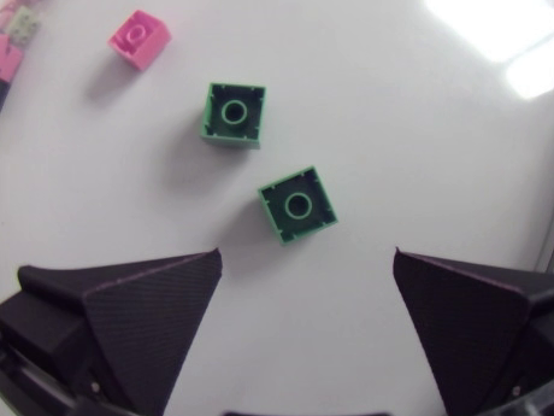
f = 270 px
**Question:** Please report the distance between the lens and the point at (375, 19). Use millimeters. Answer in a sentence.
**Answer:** The photo places the point at (375, 19) at a depth of 157 mm.

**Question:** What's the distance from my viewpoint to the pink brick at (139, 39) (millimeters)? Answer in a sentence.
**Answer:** The depth of the pink brick at (139, 39) is 134 mm.

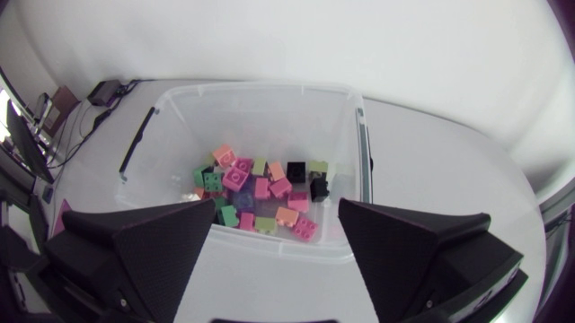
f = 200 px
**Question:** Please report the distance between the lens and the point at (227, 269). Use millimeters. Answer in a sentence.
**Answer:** The photo places the point at (227, 269) at a depth of 290 mm.

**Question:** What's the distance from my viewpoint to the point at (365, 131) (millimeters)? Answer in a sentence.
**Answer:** The depth of the point at (365, 131) is 205 mm.

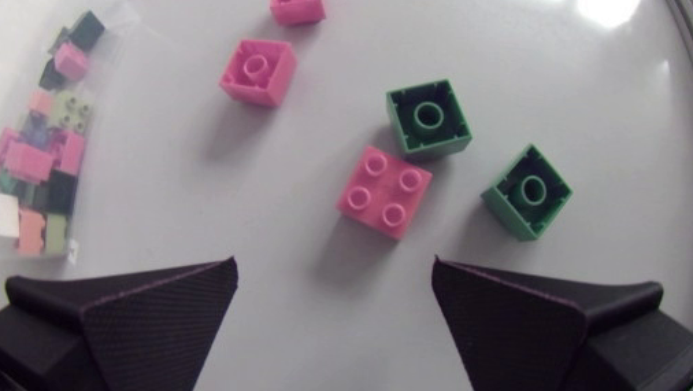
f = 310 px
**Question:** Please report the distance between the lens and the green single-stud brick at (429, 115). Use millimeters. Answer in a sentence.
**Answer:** The photo places the green single-stud brick at (429, 115) at a depth of 139 mm.

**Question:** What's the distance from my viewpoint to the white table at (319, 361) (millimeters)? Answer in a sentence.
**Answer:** The depth of the white table at (319, 361) is 138 mm.

